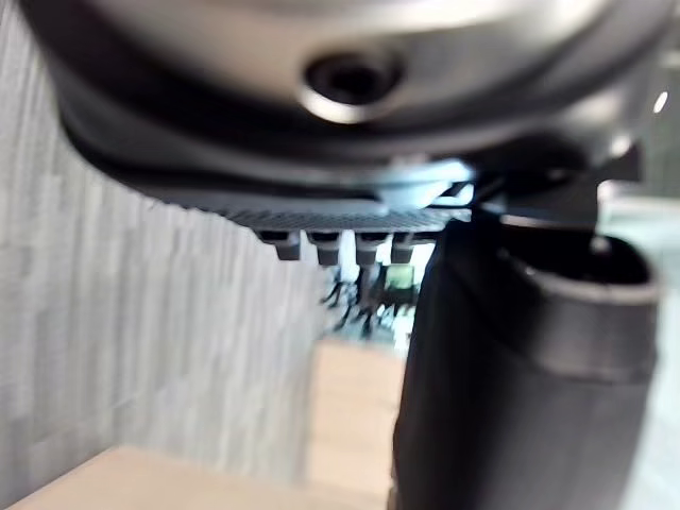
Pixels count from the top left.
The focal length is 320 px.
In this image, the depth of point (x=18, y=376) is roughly 0.691 m.
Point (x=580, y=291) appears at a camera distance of 0.048 m.
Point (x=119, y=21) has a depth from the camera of 0.036 m.
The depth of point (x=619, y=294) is 0.049 m.
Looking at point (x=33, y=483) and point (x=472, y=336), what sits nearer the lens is point (x=472, y=336).
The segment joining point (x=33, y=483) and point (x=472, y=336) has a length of 1.150 m.
